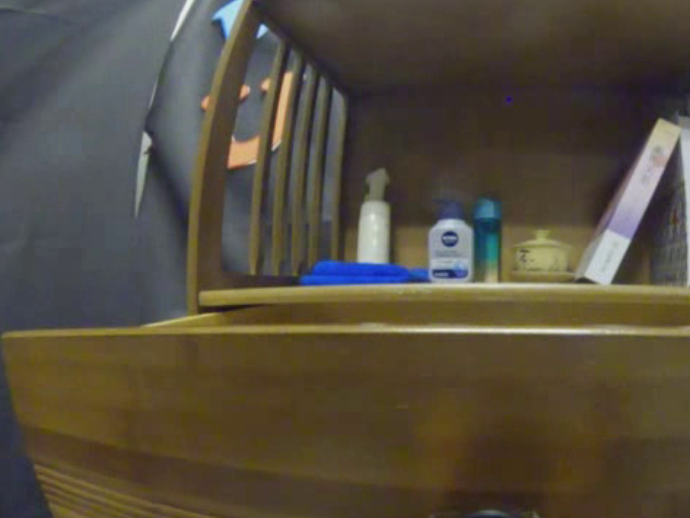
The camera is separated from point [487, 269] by 0.63 m.
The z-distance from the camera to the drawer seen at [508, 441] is 0.12 m.
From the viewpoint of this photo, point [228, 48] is 0.44 m away.
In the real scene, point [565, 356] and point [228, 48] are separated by 0.48 m, point to point.
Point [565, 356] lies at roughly 0.12 m from the camera.
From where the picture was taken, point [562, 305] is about 0.31 m away.
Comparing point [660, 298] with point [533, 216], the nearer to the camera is point [660, 298].
